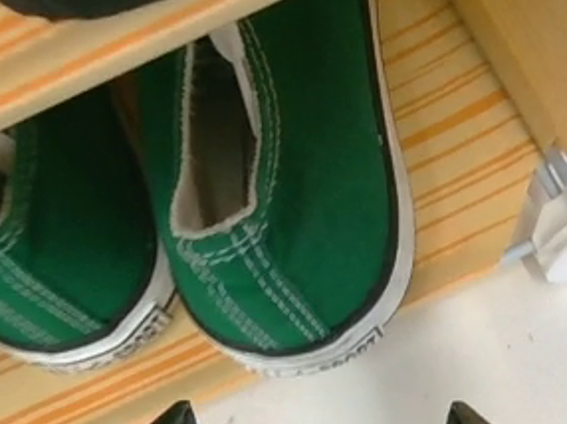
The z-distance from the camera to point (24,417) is 23.0 cm.
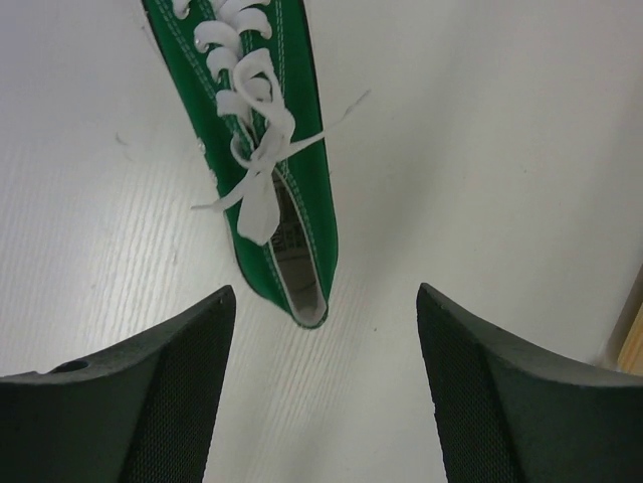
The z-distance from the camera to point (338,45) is 24.8 cm.
